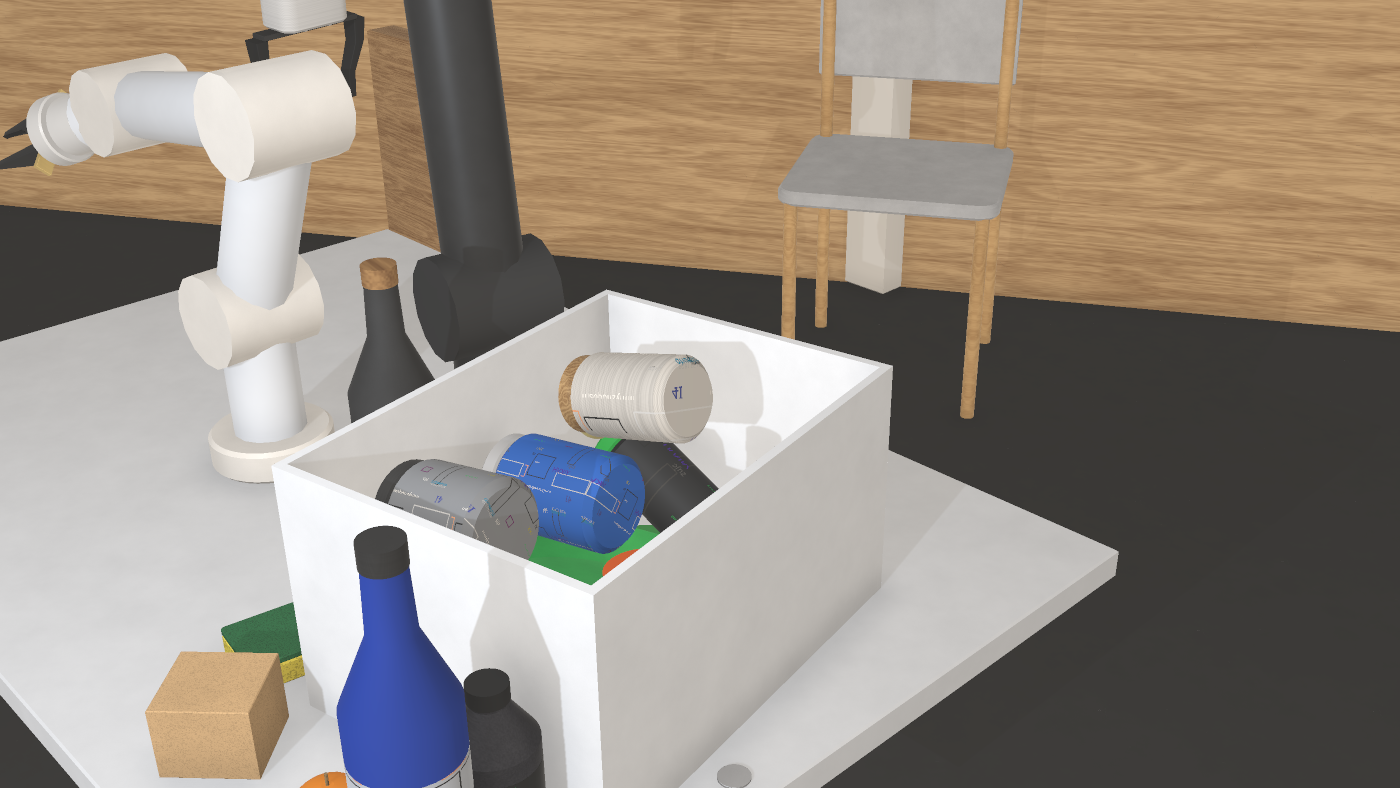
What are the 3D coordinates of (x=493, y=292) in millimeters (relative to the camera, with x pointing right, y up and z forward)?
(-194, 95, 1376)

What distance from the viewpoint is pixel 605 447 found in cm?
130.8

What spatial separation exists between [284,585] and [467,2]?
0.547m

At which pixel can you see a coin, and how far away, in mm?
[734, 776], 1091 mm

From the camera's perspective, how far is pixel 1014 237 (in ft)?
11.570

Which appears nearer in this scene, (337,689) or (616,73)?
(337,689)

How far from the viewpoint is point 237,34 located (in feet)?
12.581

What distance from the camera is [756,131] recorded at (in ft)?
11.744

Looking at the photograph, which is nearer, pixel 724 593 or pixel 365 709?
pixel 365 709

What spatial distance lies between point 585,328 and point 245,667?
0.426 m

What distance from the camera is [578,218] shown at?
3810 millimetres

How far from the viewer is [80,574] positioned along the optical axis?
1345 millimetres

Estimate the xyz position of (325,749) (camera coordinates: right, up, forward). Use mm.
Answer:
(-287, -273, 1125)

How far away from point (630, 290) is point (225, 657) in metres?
2.576

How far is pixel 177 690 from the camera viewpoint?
3.581 ft

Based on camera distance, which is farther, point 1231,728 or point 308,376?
point 1231,728

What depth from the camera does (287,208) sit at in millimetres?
1350

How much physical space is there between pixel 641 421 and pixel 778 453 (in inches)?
5.51
